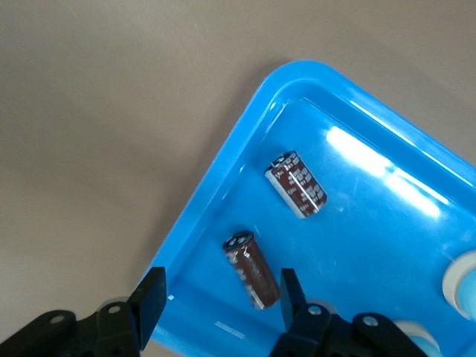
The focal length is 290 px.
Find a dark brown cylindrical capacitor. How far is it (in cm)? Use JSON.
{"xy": [243, 253], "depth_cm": 22.9}
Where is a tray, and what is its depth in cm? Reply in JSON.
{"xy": [375, 252], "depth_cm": 25.8}
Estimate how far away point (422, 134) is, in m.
0.20
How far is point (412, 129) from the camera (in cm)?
20.2
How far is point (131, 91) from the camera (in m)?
0.23
